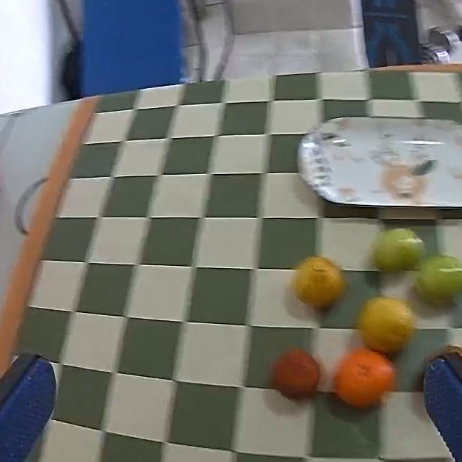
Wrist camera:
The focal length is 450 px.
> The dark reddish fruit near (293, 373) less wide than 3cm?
no
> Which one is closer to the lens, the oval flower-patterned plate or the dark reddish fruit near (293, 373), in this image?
dark reddish fruit
